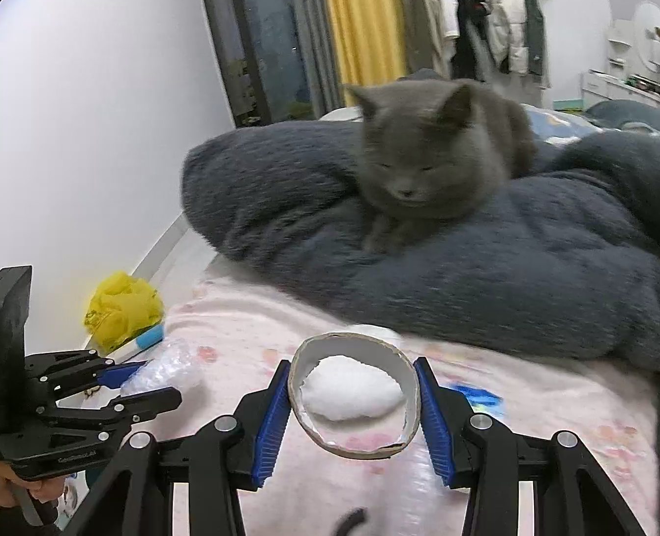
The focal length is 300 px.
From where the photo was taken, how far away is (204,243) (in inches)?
54.88

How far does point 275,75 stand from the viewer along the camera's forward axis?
1996mm

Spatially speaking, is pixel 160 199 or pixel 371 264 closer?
pixel 371 264

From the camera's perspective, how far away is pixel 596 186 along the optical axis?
19.7cm

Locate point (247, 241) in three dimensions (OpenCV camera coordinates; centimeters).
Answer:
(-8.2, -2.6, 29.0)

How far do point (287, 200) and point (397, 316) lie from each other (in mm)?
143

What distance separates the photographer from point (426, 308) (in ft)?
0.711

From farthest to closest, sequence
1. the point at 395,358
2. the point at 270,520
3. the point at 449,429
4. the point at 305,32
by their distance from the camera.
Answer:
1. the point at 305,32
2. the point at 270,520
3. the point at 395,358
4. the point at 449,429

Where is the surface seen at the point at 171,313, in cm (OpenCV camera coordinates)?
(-19.3, 5.3, 32.8)

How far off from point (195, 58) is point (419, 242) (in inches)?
84.81

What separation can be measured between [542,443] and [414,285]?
6.64 inches

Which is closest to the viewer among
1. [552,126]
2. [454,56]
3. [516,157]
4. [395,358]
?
[395,358]

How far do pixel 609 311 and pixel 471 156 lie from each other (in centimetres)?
15.3

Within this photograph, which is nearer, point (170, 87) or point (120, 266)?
point (120, 266)

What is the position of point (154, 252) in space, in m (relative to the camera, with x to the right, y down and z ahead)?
(-0.866, -0.087, 1.312)

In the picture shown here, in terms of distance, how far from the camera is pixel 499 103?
0.950 ft

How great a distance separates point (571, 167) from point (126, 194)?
4.974 feet

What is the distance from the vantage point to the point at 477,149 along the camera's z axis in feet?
0.645

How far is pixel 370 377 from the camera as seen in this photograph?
18.3 centimetres

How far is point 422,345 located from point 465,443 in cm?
17.1

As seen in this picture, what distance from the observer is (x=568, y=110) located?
1458 millimetres

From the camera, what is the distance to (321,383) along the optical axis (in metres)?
0.186

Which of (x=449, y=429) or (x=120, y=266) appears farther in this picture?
(x=120, y=266)
